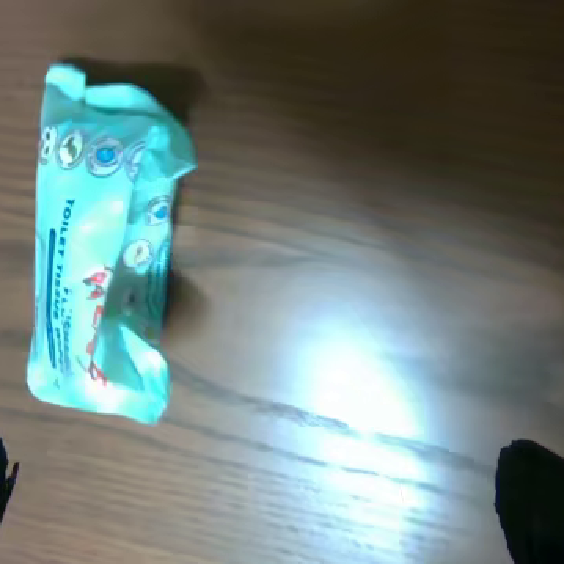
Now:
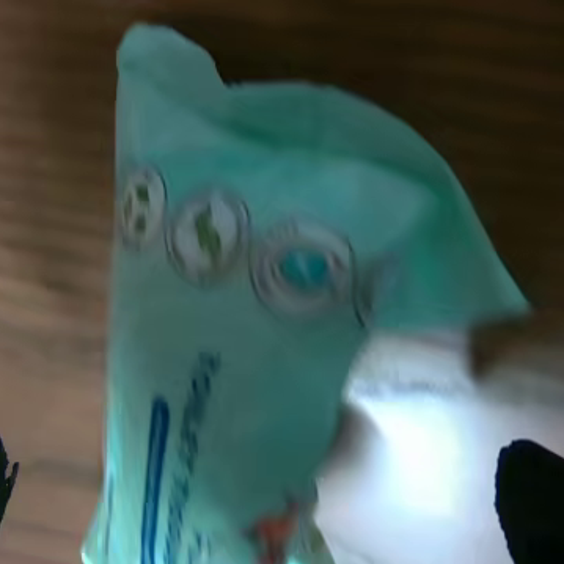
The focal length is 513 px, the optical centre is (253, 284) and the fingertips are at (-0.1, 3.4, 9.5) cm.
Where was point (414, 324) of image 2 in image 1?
[154, 175]
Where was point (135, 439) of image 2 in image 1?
[42, 254]
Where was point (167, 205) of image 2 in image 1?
[57, 138]
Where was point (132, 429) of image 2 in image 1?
[43, 250]
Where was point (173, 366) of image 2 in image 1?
[56, 210]
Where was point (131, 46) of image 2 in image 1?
[51, 74]
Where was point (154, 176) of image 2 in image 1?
[53, 127]
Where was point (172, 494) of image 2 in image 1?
[56, 275]
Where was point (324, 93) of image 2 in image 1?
[127, 87]
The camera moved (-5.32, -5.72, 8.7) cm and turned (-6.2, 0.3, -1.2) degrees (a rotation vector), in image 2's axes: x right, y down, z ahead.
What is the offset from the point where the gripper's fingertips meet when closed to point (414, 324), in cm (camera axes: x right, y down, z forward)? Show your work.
Same point in image 1: (154, 175)
Lens distortion: small
Without the rotation = (154, 175) rotated by (6.2, -0.3, 1.2) degrees = (151, 113)
Disparity in x = 151 - 414 = -263 px
Pixels from centre = 151 - 253 = -102 px
Depth = (focal length · move right - pixels from centre · move ahead) / disparity = (513 · (-5.32) - (-102) · 8.7) / (-263) = (-2729.16 - (-887.4)) / (-263) = -1841.76 / (-263) = 7.0 cm
Right of the camera = (x - centre x) · depth / focal length = (414 - 253) · 7.0 / 513 = 2.2 cm
Down from the camera = (y - centre y) · depth / focal length = (324 - 284) · 7.0 / 513 = 0.5 cm
From the fingertips = (right, down, depth) - fingertips = (2.2, 0.5, 7.0) - (-0.1, 3.4, 9.5) = (2.3, -2.9, -2.5) cm
Between the fingers? no
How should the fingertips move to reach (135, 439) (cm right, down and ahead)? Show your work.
Same point in image 1: (42, 254)
Lens distortion: small
Without the rotation = (42, 254) rotated by (6.2, -0.3, 1.2) degrees = (37, 193)
Disparity in y = 193 - 439 = -246 px
Pixels from centre = 193 - 284 = -91 px
Depth = (focal length · move down - pixels from centre · move ahead) / disparity = (513 · (-5.72) - (-91) · 8.7) / (-246) = (-2934.36 - (-791.7)) / (-246) = -2142.66 / (-246) = 8.7 cm
Right of the camera = (x - centre x) · depth / focal length = (135 - 253) · 8.7 / 513 = -2.0 cm
Down from the camera = (y - centre y) · depth / focal length = (439 - 284) · 8.7 / 513 = 2.6 cm
From the fingertips = (right, down, depth) - fingertips = (-2.0, 2.6, 8.7) - (-0.1, 3.4, 9.5) = (-1.9, -0.8, -0.8) cm
Between the fingers? yes
